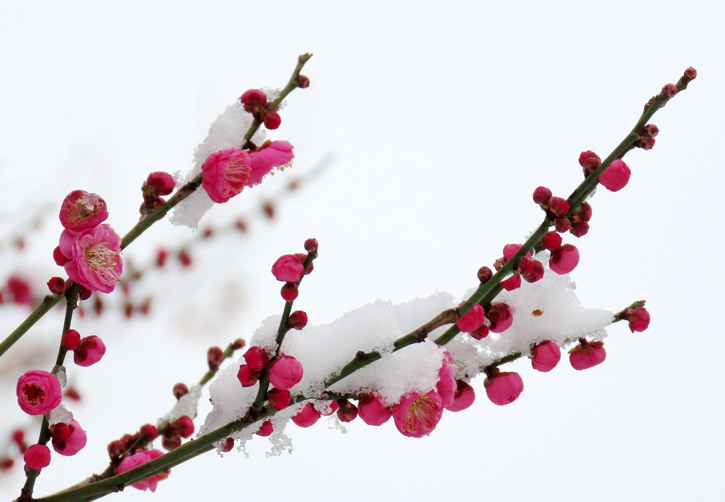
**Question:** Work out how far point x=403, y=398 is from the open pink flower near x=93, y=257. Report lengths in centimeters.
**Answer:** 10.3 centimetres

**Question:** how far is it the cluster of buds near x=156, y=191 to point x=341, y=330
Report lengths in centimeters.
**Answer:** 7.3 centimetres

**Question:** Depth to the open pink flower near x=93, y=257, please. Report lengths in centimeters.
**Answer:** 27.4 centimetres

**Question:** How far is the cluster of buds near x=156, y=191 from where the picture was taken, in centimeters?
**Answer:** 28.3 centimetres

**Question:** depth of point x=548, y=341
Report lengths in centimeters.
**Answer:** 28.2 centimetres

